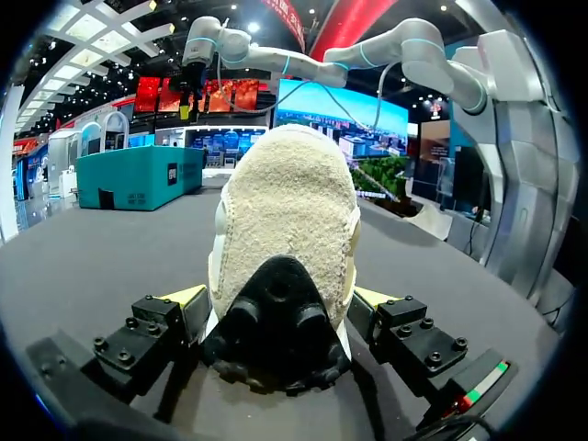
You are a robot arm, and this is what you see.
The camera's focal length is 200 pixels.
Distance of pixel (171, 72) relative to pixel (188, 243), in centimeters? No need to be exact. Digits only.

666

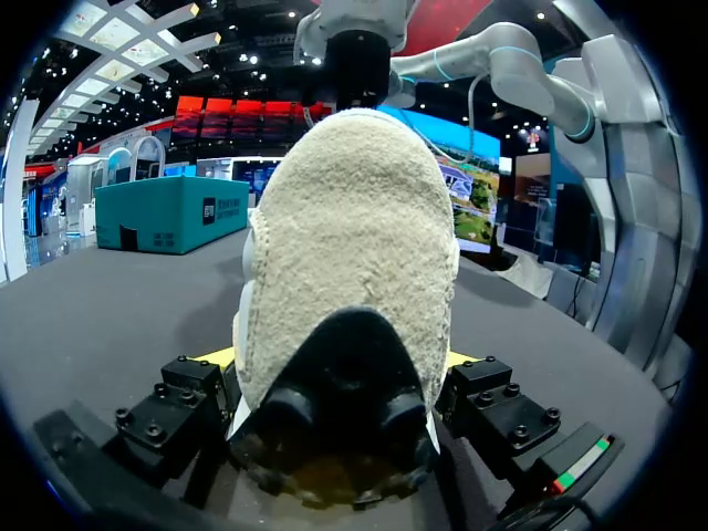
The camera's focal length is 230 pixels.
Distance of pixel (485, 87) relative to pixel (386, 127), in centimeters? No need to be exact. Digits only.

580

